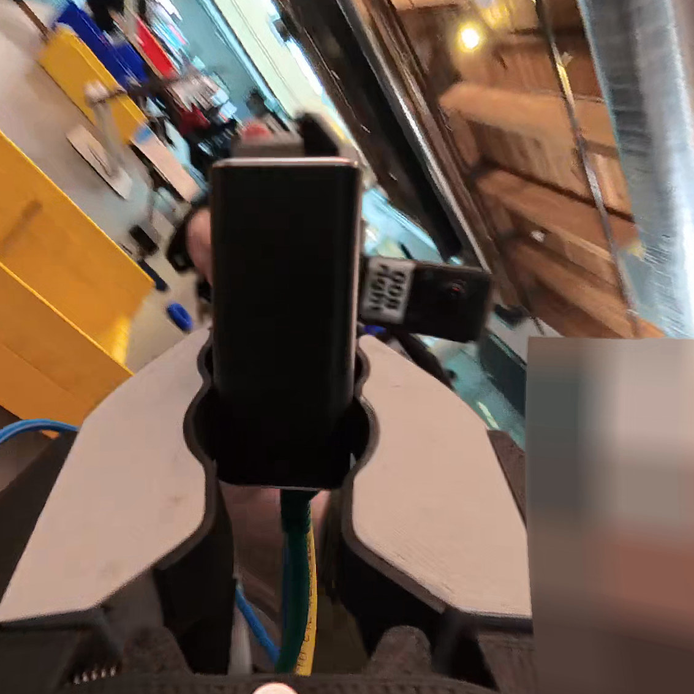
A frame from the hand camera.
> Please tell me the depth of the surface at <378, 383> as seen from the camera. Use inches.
4.2 in.
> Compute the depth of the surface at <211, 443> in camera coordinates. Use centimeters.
10.2 cm.
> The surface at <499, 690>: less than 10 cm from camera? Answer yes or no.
Yes.
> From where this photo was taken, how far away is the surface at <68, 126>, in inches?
44.5 in.
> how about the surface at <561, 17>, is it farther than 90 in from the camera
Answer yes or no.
Yes.
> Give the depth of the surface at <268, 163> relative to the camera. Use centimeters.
9.0 cm.
